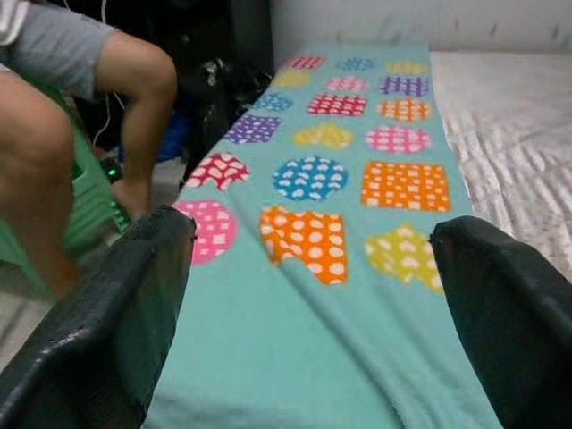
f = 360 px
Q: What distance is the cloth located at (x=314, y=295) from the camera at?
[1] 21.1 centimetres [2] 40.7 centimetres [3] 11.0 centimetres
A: [2] 40.7 centimetres
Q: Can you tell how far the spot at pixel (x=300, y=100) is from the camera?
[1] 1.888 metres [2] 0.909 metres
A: [2] 0.909 metres
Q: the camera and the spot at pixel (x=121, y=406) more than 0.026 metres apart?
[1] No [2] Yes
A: [2] Yes
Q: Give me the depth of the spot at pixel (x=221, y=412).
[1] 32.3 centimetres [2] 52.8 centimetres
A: [1] 32.3 centimetres
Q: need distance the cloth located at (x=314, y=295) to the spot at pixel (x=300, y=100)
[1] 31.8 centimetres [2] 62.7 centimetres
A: [2] 62.7 centimetres
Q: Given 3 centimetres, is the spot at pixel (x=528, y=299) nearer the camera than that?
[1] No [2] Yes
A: [1] No
